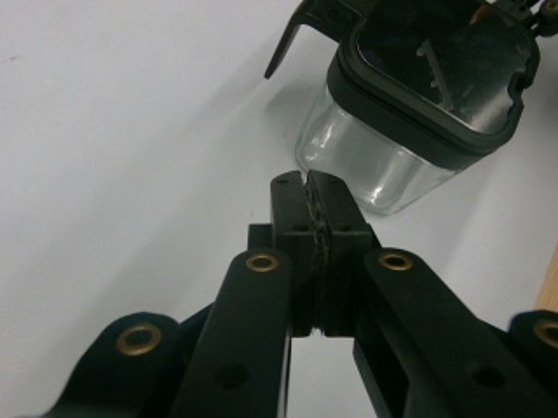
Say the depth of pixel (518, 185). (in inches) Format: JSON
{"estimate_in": 9.8}
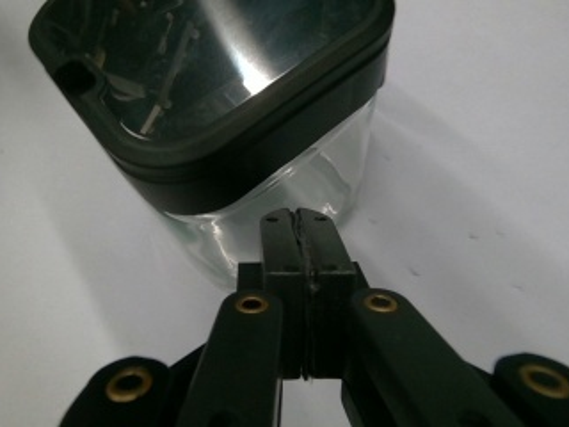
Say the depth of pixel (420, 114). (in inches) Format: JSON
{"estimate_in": 7.2}
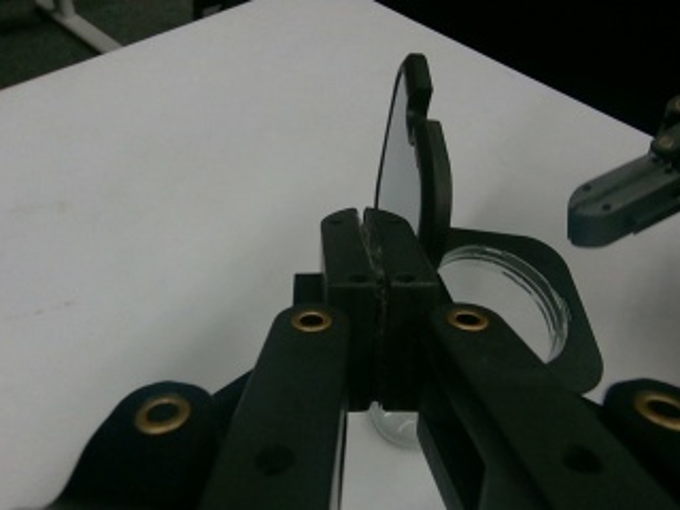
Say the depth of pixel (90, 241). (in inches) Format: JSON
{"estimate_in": 10.3}
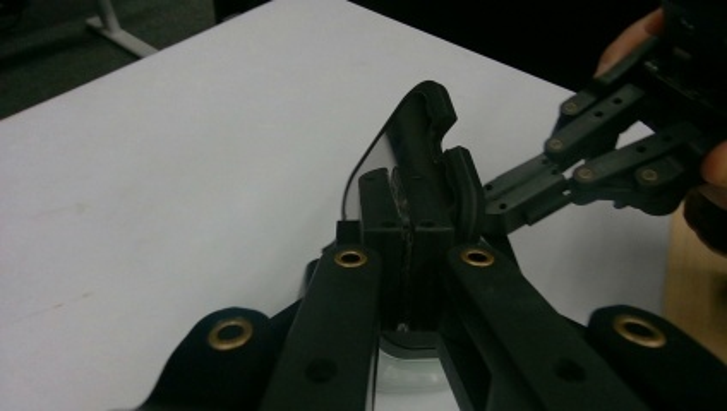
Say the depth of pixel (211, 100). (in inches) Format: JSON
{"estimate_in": 13.7}
